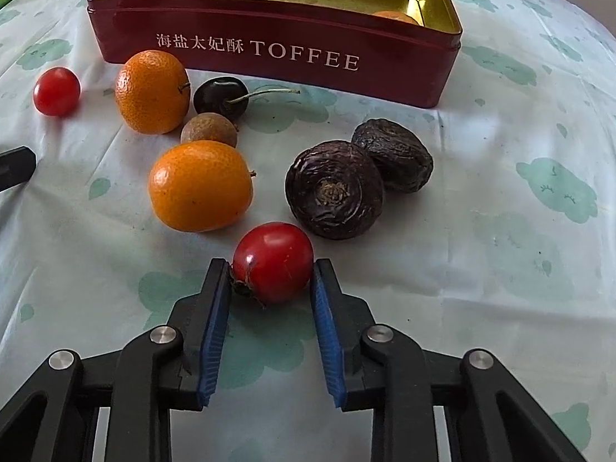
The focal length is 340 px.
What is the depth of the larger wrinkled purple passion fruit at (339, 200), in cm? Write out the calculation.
Real size ~ 3.7 cm
Edges: (313, 147), (357, 235)
Size in the image = sqrt((357 - 313)**2 + (235 - 147)**2) = 98 px
Depth = focal length * real size / size in the image = 340 * 3.7 / 98 = 12.8 cm
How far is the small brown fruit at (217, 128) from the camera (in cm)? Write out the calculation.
Real size ~ 2.3 cm
Edges: (184, 126), (236, 130)
Size in the image = sqrt((236 - 184)**2 + (130 - 126)**2) = 52 px
Depth = focal length * real size / size in the image = 340 * 2.3 / 52 = 15.0 cm
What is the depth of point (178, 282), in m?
0.126
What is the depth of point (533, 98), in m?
0.198
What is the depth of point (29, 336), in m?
0.107
